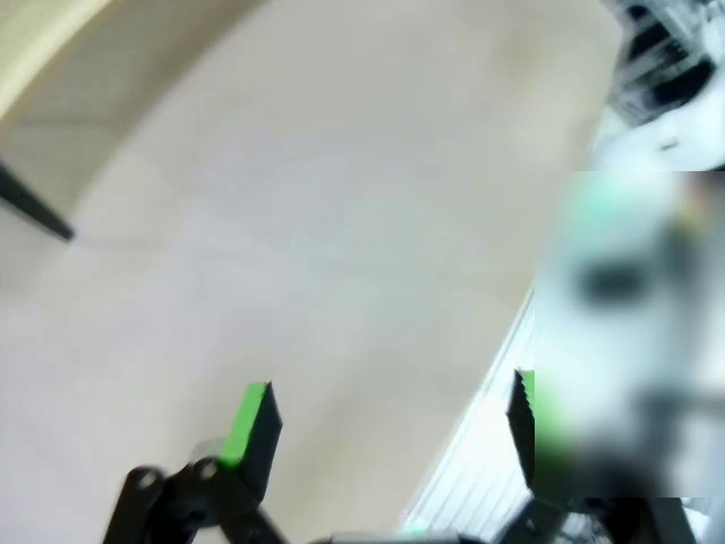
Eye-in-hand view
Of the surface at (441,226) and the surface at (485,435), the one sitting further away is the surface at (485,435).
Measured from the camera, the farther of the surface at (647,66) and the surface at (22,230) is the surface at (647,66).
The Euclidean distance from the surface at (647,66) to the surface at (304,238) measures 72 inches.
